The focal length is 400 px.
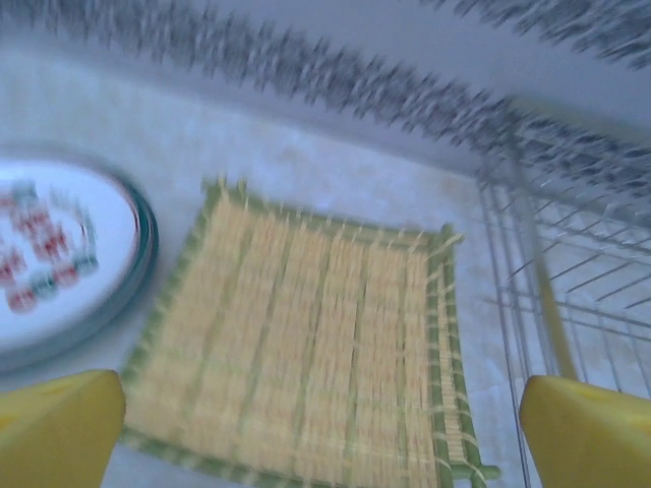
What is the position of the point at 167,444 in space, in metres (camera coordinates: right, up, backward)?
(-0.087, -0.113, -0.228)

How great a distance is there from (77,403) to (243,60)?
0.432 metres

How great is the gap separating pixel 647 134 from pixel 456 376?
0.358m

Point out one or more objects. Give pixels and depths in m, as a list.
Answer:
- borders (440, 346): 0.321 m

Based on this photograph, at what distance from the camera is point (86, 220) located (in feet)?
1.026

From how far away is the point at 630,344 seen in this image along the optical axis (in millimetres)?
394

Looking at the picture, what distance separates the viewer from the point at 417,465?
0.254 metres

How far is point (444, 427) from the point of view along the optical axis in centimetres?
27.5

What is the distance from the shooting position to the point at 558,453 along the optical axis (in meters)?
0.081

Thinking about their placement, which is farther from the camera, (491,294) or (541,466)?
(491,294)

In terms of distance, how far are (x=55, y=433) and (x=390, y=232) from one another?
332 millimetres

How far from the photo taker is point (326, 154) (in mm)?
471

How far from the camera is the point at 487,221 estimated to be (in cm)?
45.9

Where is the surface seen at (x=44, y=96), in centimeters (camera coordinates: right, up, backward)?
(-29.9, 16.5, -43.1)

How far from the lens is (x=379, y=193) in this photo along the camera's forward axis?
17.67 inches

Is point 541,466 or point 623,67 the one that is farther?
point 623,67

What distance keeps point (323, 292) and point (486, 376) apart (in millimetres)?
157

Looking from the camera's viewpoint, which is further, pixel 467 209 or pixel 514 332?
pixel 467 209
